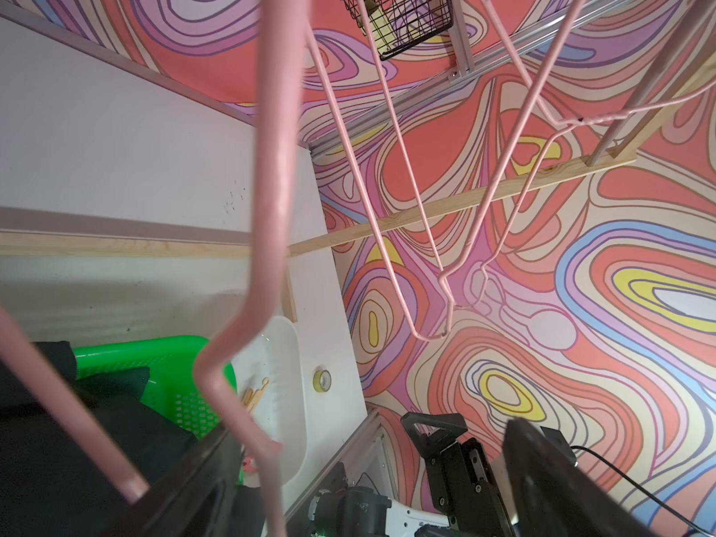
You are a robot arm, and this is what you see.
### For alignment with the perforated green plastic basket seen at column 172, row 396, would you move the gripper left or right?
left

### How far forward is the perforated green plastic basket, measured from the fingertips along where the gripper points?
215 millimeters

